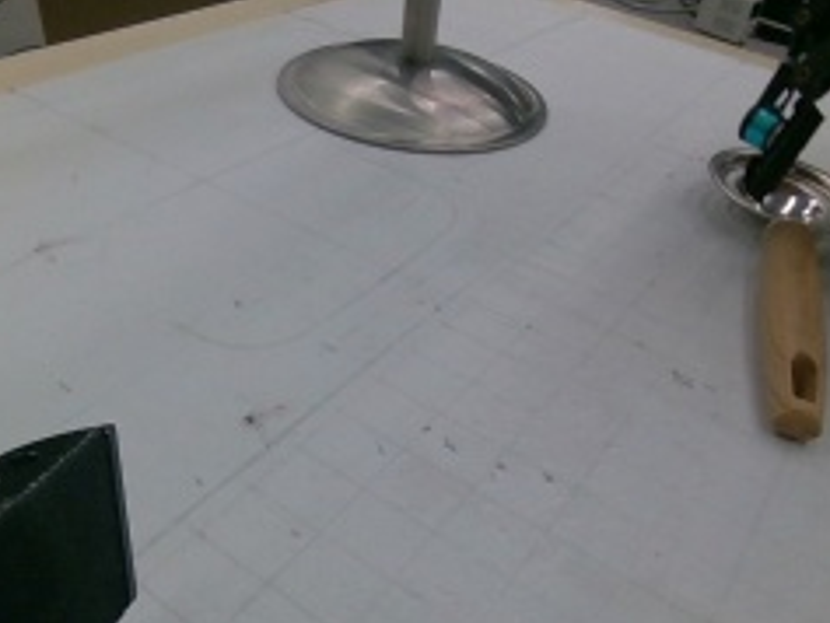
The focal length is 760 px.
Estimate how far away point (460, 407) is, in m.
0.242
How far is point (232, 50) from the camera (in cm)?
44.4
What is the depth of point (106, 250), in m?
0.281
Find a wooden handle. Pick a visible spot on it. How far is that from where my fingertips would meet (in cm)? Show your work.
Where the fingertips would meet: pixel (481, 467), depth ~ 11.4 cm
Wooden handle: pixel (789, 299), depth ~ 28.3 cm
Ahead = object depth - fingertip depth = 28.3 - 11.4 = 16.9 cm
Right of the fingertips ~ 12.9 cm
Down from the fingertips ~ -5.1 cm
Straight-line distance = sqrt(ahead**2 + right**2 + down**2) = sqrt(16.9**2 + 12.9**2 + (-5.1)**2) = 21.9 cm
